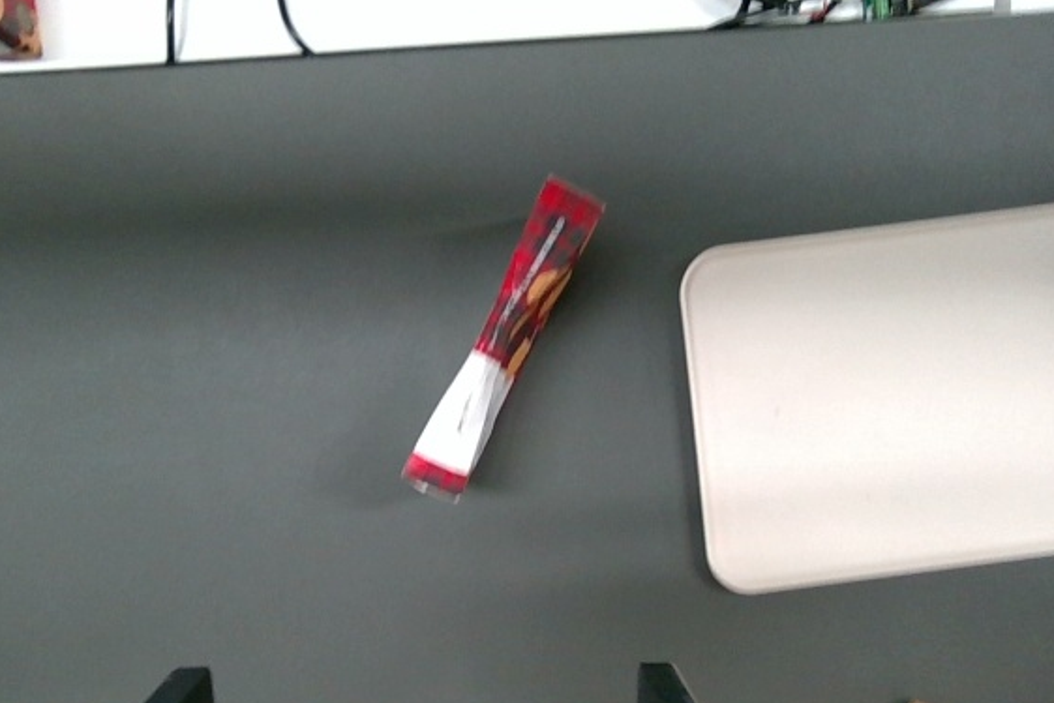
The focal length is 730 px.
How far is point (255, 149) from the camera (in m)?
0.548
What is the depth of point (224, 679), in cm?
57.8
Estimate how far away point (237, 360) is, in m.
0.560
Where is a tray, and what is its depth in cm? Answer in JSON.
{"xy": [882, 394], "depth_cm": 56.0}
